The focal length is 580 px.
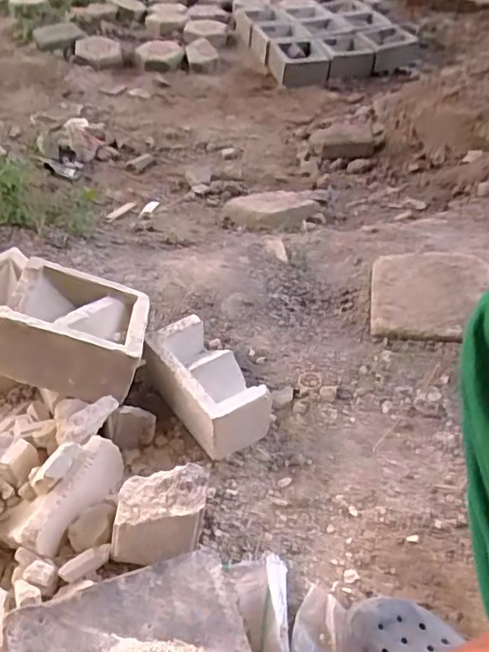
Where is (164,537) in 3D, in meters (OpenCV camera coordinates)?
(-0.096, 0.254, 0.668)

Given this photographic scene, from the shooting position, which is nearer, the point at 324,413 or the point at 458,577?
the point at 458,577

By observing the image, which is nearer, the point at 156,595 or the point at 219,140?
the point at 156,595

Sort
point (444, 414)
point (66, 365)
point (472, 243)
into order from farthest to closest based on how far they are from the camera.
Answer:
point (472, 243), point (444, 414), point (66, 365)

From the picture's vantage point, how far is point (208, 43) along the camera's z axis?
2.434 m

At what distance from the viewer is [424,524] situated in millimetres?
737

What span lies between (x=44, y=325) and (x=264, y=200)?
0.919 meters

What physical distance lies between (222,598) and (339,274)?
69.8cm

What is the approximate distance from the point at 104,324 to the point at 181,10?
86.70 inches

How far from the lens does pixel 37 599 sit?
0.615 metres

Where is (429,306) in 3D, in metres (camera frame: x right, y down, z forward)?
(0.300, -0.030, 0.973)

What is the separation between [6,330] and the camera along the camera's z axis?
0.750 meters

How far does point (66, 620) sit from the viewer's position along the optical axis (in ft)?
1.897

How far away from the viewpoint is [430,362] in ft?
3.076

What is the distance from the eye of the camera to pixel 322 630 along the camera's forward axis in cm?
63.2

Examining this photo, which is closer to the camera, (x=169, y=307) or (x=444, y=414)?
(x=444, y=414)

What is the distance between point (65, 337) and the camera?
764 mm

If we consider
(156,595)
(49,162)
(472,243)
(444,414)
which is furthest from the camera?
(49,162)

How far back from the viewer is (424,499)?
76.7 centimetres

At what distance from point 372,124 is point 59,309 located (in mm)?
1541

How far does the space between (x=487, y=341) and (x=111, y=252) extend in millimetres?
917

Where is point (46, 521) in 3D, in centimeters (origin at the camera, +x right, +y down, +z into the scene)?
(-23.6, 23.2, 65.5)

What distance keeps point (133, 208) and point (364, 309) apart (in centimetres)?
89.8
